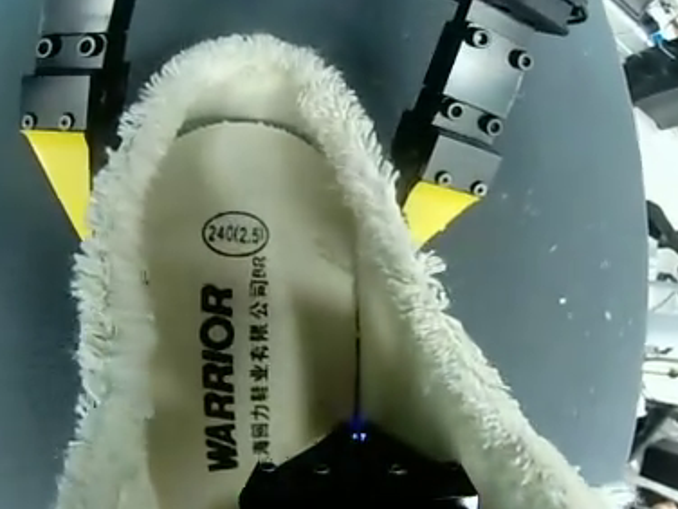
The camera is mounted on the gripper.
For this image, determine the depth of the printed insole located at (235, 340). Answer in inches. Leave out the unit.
3.7

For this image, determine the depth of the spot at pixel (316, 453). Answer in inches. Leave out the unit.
3.3

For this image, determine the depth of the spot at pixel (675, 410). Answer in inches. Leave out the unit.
24.4

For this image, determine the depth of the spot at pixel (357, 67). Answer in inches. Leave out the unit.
5.4

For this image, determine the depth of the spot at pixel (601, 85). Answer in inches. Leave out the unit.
8.4

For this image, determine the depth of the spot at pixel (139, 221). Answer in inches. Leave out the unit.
3.1

